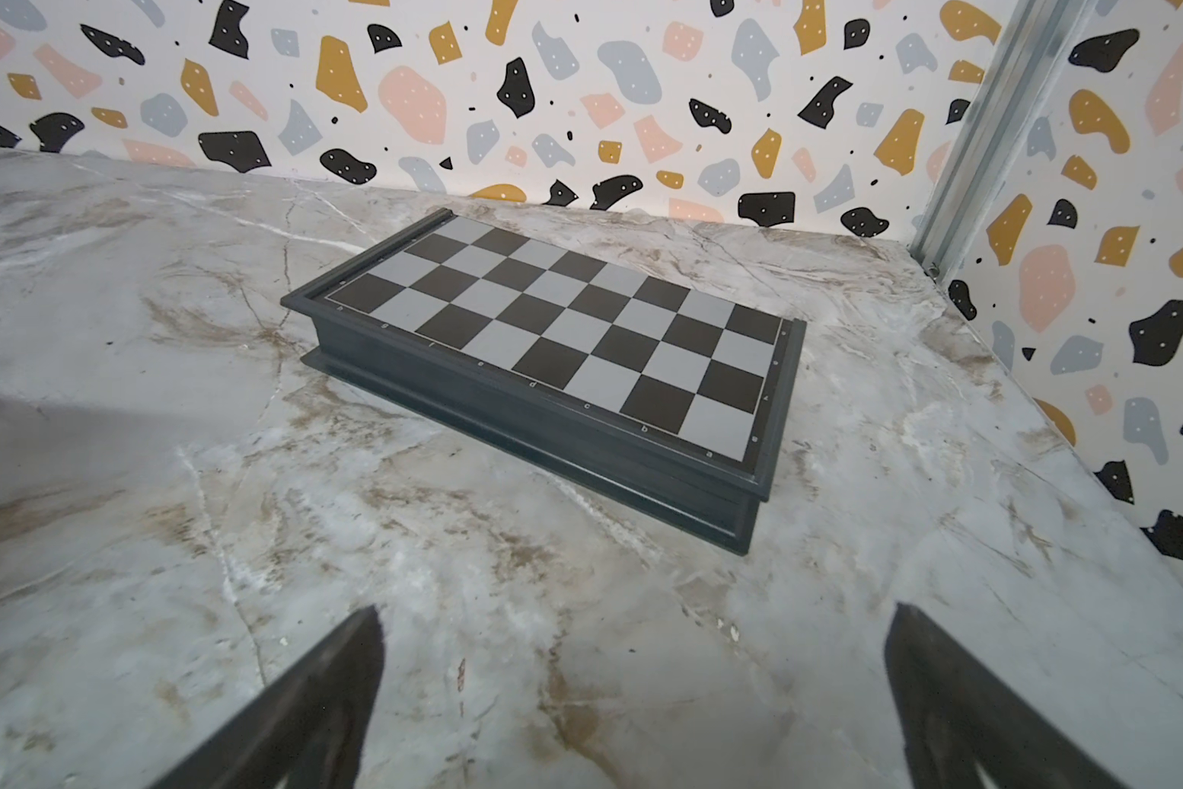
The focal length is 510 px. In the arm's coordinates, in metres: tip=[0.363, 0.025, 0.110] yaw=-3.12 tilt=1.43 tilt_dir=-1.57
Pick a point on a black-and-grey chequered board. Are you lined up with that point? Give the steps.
Black-and-grey chequered board: at (550, 332)
Where the gripper would land if lowered vertically: below the picture
Error right in the picture ≈ -0.041 m
Error up in the picture ≈ 0.170 m
Picture right, in the arm's axes = (cos(yaw), sin(yaw)) = (cos(-3.12), sin(-3.12)) = (-1.000, -0.022)
Picture up, in the arm's axes = (-sin(yaw), cos(yaw)) = (0.022, -1.000)
Move = error right × picture right + error up × picture up = -0.041 × (-1.000, -0.022) + 0.170 × (0.022, -1.000) = (0.045, -0.169) m
Target = tip + move = (0.363, 0.025) + (0.045, -0.169) = (0.408, -0.144) m
Distance to move = √(0.045² + (-0.169)²) = 0.175 m
Lined up (within 0.02 m)? 0.175 ≥ 0.02, so no
